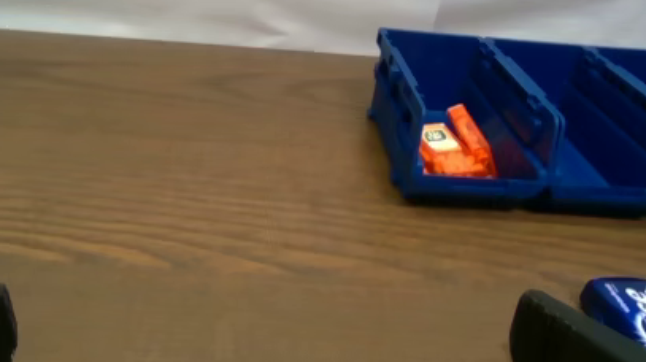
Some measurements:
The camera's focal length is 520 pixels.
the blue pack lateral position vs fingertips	right: 0.203 meters
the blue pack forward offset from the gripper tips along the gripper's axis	0.159 meters
